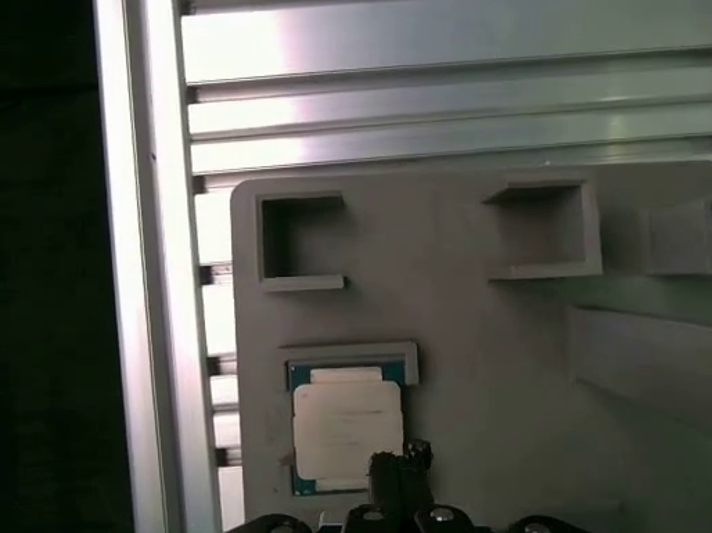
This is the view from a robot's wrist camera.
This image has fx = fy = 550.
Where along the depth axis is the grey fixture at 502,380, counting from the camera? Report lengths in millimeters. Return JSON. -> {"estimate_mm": 235}
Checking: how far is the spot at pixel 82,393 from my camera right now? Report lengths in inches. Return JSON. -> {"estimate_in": 41.7}
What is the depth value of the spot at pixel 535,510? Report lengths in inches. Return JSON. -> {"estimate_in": 9.2}
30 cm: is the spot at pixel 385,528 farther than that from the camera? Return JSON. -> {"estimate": false}
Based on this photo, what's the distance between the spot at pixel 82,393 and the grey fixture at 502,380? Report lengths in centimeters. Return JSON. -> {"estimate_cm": 103.3}
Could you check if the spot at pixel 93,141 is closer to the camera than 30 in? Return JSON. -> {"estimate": false}
